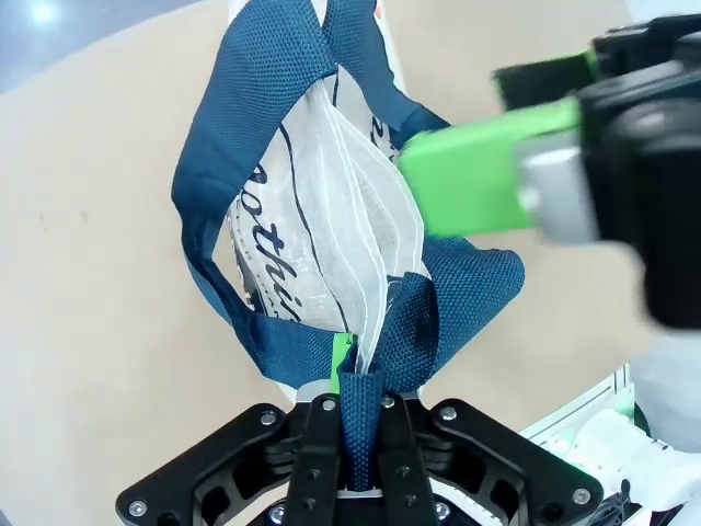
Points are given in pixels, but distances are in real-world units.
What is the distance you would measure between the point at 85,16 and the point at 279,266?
44.0 centimetres

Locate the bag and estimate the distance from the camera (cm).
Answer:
(328, 218), 12.0 cm

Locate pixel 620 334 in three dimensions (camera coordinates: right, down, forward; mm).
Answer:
(378, 93, 461)

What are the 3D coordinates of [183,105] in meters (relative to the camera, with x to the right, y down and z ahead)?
(-0.166, -0.162, 0.350)

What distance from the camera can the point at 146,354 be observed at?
364 millimetres

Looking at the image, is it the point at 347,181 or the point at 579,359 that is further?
the point at 579,359

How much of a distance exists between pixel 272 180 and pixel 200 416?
340 mm

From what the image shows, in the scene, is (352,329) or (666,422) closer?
(352,329)

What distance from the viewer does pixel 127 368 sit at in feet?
1.186

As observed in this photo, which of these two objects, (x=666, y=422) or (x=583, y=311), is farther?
(x=666, y=422)

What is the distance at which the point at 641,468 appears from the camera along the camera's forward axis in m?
0.477

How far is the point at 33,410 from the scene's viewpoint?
34.2 cm

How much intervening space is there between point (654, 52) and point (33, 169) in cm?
50.1

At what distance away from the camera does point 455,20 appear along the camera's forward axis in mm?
387

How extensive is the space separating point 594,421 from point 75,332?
849mm

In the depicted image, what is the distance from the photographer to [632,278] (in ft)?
1.499

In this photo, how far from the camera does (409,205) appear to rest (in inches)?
4.60

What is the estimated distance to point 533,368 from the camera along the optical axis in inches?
17.24
